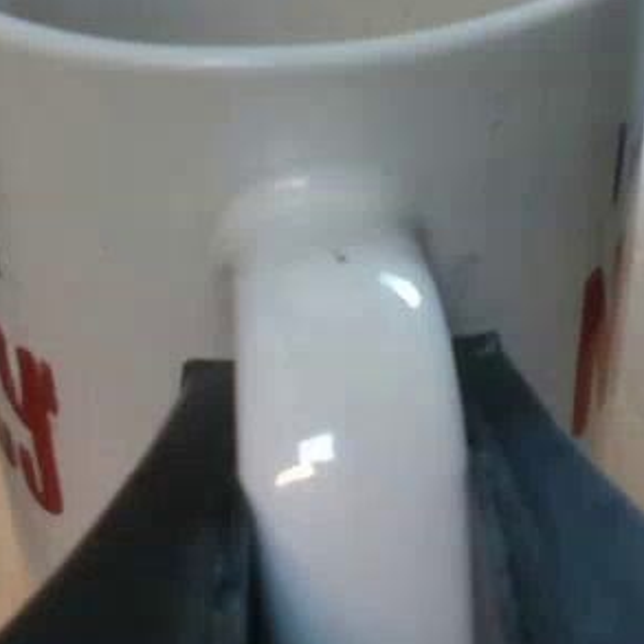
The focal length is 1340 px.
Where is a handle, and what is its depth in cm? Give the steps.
Pixel: (350, 440)
Edges: (238, 420), (460, 410)
Size in pixels = √((460 - 238)² + (420 - 410)²) = 222 px
Physical size ≈ 1.5 cm
Depth = focal length × physical size / size in pixels = 1340 × 1.5 / 222 = 9.1 cm
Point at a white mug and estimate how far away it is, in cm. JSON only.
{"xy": [278, 62], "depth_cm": 11.4}
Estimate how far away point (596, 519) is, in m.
0.080
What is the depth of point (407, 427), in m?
0.091
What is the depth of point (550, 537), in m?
0.078
